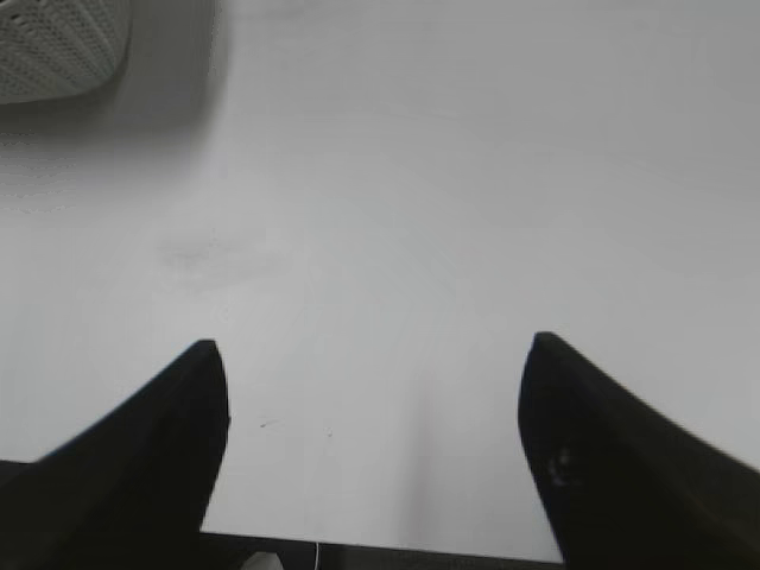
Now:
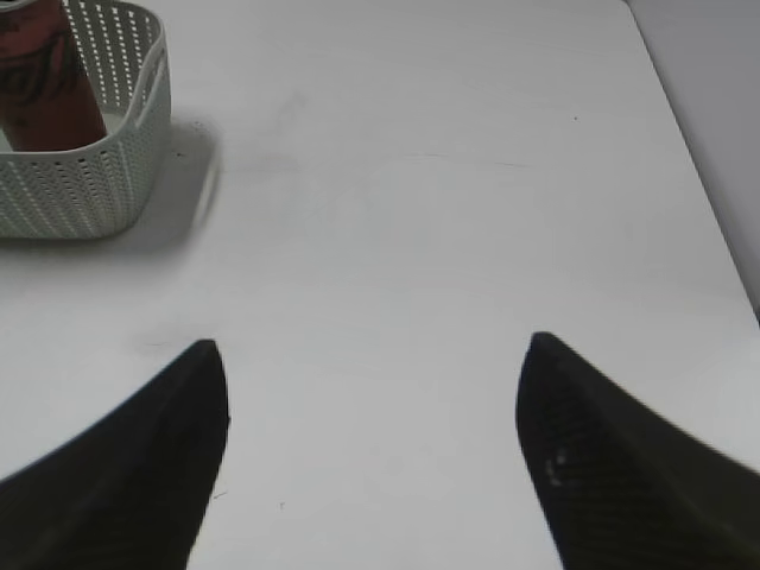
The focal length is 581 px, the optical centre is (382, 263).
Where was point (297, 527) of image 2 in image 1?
[344, 457]
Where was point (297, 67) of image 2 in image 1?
out of view
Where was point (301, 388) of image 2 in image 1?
[341, 308]
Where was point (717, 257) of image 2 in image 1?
out of view
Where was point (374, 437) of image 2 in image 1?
[420, 364]
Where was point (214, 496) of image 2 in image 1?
[260, 425]
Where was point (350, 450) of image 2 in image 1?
[395, 378]
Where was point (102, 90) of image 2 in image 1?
out of view
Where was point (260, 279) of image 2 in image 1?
[289, 172]
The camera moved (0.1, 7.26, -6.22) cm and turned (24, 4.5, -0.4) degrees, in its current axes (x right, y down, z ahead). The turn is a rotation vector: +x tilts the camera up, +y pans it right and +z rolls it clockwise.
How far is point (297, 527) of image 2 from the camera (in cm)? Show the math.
Match in image 1: (344, 457)
Lens distortion: small
With the camera's turn undone = (344, 457) rotated by (-24, -4.5, 0.4) degrees = (277, 798)
Disparity in y = 798 - 527 = 271 px
Pixels from centre = 798 - 263 = 535 px
Depth = (focal length * move down - pixels from centre * move ahead) / disparity = (581 * 7.26 - 535 * (-6.22)) / 271 = (4218.06 - (-3327.7)) / 271 = 7545.76 / 271 = 27.8 cm
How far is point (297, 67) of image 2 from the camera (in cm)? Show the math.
Match in image 1: out of view, so can't triangulate
Estimated depth: about 52.1 cm
